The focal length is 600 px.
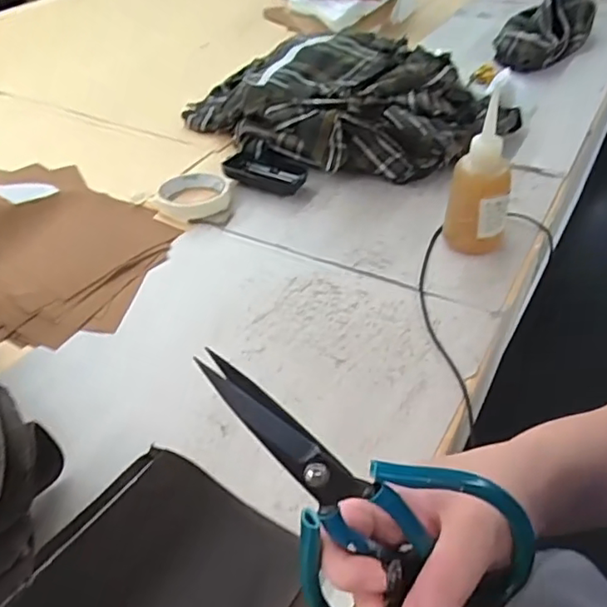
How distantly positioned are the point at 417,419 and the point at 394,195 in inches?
13.56

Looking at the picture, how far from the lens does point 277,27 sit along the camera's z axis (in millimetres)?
1261

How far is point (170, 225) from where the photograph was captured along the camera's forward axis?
0.712 meters

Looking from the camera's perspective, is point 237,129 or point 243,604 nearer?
point 243,604

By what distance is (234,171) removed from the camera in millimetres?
754

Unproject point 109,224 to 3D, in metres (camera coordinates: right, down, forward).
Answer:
(-0.237, -0.097, 0.727)

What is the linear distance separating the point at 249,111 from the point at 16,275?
0.380m

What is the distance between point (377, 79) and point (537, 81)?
37.4 centimetres

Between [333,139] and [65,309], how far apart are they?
0.381 meters

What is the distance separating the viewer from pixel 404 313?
1.902 ft

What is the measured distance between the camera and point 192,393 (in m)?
0.504

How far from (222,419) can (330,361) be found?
11.2 centimetres

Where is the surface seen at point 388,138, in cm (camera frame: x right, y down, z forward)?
(10.5, -20.3, 73.3)

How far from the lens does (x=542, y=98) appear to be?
0.998m

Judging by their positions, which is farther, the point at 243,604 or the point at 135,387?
the point at 135,387

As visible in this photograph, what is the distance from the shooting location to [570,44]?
3.789 ft

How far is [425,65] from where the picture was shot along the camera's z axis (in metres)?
0.868

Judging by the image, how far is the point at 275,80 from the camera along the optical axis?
84.9 centimetres

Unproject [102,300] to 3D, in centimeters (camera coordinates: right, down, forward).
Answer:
(-20.1, -0.3, 59.5)

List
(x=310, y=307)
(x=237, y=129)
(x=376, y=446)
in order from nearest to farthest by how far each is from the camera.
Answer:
1. (x=376, y=446)
2. (x=310, y=307)
3. (x=237, y=129)

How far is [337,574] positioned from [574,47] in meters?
1.199

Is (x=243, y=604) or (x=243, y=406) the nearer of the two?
(x=243, y=406)

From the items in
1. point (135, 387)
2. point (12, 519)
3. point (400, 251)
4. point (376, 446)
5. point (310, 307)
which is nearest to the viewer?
point (12, 519)
